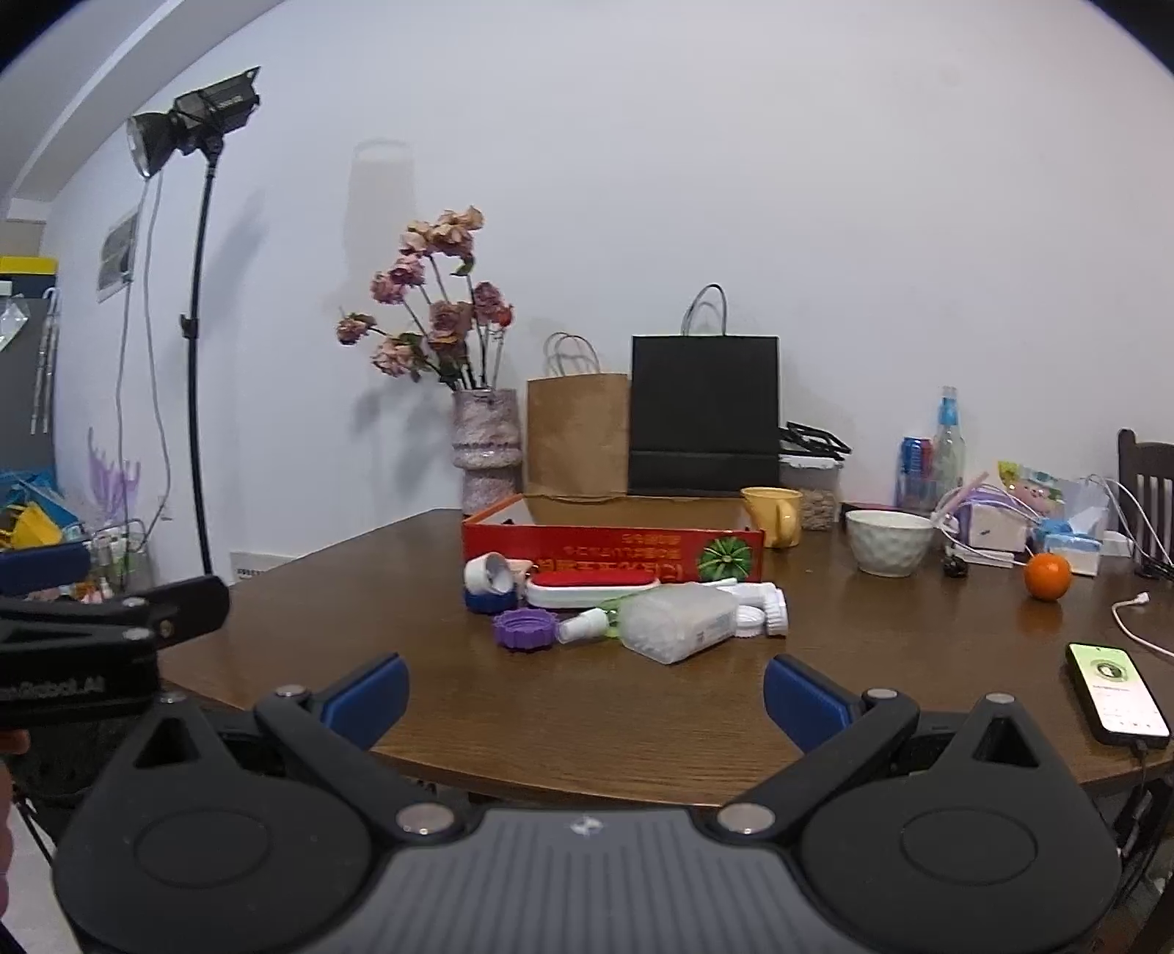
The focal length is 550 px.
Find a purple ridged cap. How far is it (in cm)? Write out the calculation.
Location: (523, 629)
Edge pixels: (493, 629), (557, 629)
Apparent size = 557 - 493 = 64 px
Real size ~ 5.2 cm
Distance from the camera = focal length * real size / apparent size = 550 * 5.2 / 64 = 44.7 cm
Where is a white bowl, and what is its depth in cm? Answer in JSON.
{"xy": [888, 541], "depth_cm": 58.1}
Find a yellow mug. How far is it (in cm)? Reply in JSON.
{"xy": [773, 514], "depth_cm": 74.4}
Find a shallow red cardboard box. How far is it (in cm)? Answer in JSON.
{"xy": [613, 551], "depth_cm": 57.1}
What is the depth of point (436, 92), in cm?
95.6
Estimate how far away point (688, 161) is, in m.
0.877
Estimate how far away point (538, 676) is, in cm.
39.7
